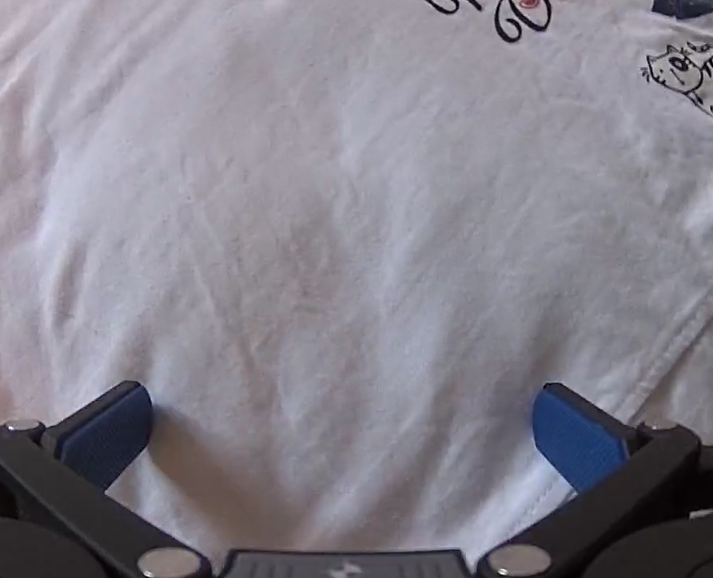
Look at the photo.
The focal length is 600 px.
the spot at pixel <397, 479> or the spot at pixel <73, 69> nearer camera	The spot at pixel <397, 479>
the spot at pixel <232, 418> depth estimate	15.0 cm
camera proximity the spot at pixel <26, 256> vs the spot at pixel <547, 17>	The spot at pixel <26, 256>
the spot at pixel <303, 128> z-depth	18.1 cm
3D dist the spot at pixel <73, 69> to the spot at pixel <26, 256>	7.7 cm
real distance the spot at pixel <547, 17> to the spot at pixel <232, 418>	17.6 cm
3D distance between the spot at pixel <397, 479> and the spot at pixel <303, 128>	10.8 cm
